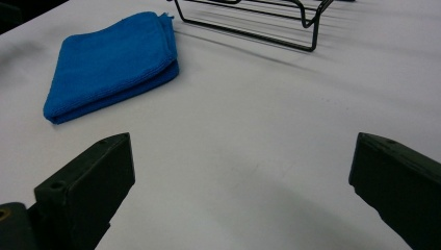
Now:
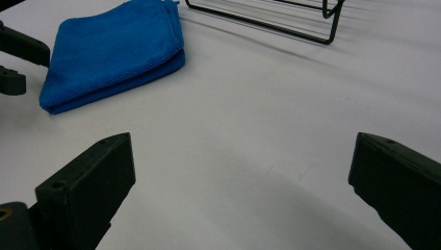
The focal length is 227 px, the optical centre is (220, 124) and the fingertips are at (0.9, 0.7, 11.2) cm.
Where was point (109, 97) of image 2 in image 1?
[108, 106]
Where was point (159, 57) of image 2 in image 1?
[154, 68]
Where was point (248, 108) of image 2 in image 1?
[237, 113]
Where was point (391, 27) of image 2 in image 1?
[369, 34]
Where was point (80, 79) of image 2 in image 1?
[81, 91]
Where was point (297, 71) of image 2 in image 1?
[283, 77]
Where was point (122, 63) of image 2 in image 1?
[120, 74]
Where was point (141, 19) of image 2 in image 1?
[139, 33]
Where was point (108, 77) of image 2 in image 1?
[107, 88]
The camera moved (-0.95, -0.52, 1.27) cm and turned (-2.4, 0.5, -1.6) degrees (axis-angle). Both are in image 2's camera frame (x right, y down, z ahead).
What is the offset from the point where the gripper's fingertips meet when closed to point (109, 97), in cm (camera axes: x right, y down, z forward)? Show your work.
Same point in image 1: (108, 106)
Lens distortion: small
With the camera's turn undone = (108, 106) rotated by (2.4, -0.5, 1.6) degrees = (106, 93)
Disparity in y = 93 - 97 = -4 px, too small to triangulate
Depth ≈ 22.3 cm
Right of the camera = (x - centre x) × depth / focal length = (109 - 220) × 22.3 / 227 = -10.9 cm
Down from the camera = (y - centre y) × depth / focal length = (97 - 124) × 22.3 / 227 = -2.7 cm
Offset = (right, down, depth) - fingertips = (-10.9, -2.7, 22.3) - (0.9, 0.7, 11.2) = (-11.8, -3.4, 11.1) cm
Between the fingers? no
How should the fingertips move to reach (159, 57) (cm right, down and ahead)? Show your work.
Same point in image 1: (154, 68)
Lens distortion: small
With the camera's turn undone = (154, 68) rotated by (2.4, -0.5, 1.6) degrees = (153, 56)
Disparity in x = 153 - 159 = -6 px, too small to triangulate
Depth ≈ 21.5 cm
Right of the camera = (x - centre x) × depth / focal length = (159 - 220) × 21.5 / 227 = -5.8 cm
Down from the camera = (y - centre y) × depth / focal length = (57 - 124) × 21.5 / 227 = -6.3 cm
Offset = (right, down, depth) - fingertips = (-5.8, -6.3, 21.5) - (0.9, 0.7, 11.2) = (-6.7, -7.0, 10.3) cm
Between the fingers? no
